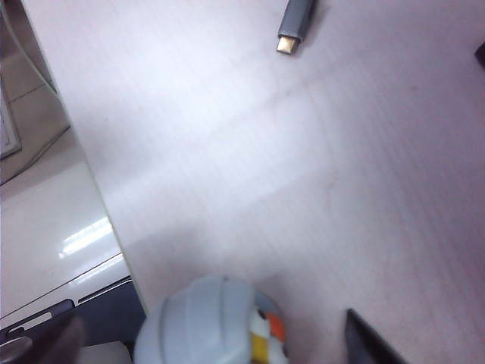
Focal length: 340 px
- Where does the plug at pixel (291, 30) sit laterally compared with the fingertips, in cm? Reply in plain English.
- The left/right gap between the gripper fingers and the plug at pixel (291, 30) measures 2.7 centimetres right.
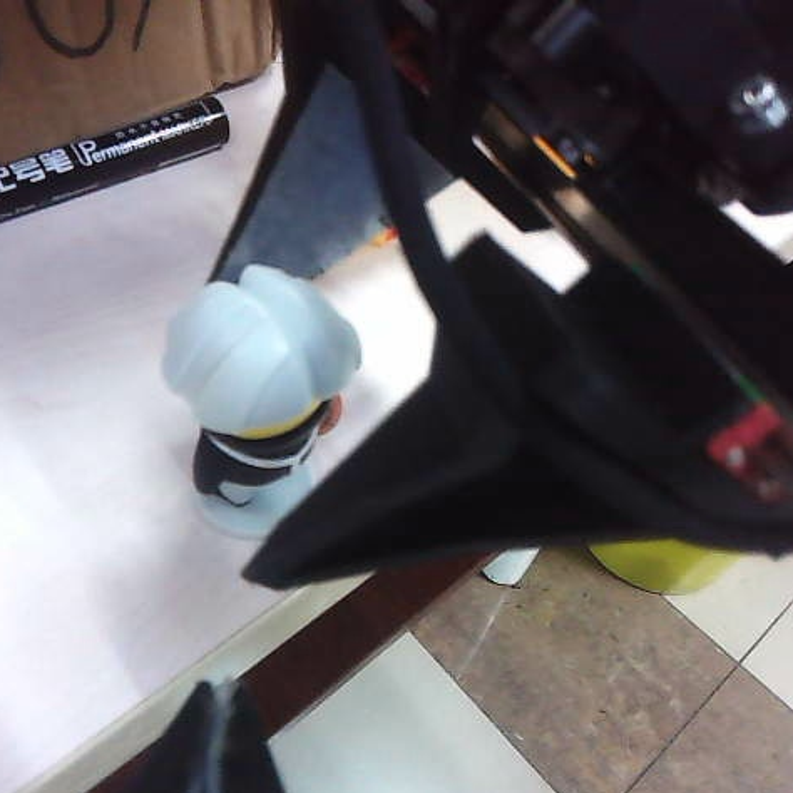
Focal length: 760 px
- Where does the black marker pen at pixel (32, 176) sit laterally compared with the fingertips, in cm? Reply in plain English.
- The left/right gap between the gripper fingers and the black marker pen at pixel (32, 176) measures 8.3 centimetres left.
